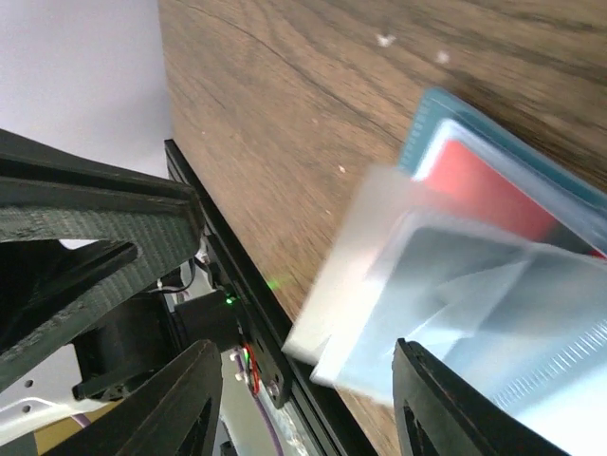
Question: Between the spot at pixel 229,238 and the spot at pixel 558,300, which is nearer the lens?
Answer: the spot at pixel 558,300

Question: the spot at pixel 583,87 or the spot at pixel 329,57 nearer to camera
Answer: the spot at pixel 583,87

Question: Give the 3D distance separating the spot at pixel 329,57 and the spot at pixel 408,97. Report lengths in millimeters. Don't use digits.
Answer: fifty-two millimetres

Question: How much distance separates the camera from the spot at pixel 161,93, in millimeters? Don't use digits.
Answer: five hundred twenty-one millimetres

Question: Estimate how far from the lens the spot at pixel 579,383 is. Report lengths in millimeters. Don't use digits.
Answer: ninety-five millimetres

Question: Range to the spot at pixel 408,97, in millimeters? Don't use digits.
Answer: one hundred thirty-five millimetres

Question: If I drew a straight line from the spot at pixel 583,87 to the spot at pixel 558,300, how long would it be, in millimeters? Don't use digits.
Answer: fifty-three millimetres

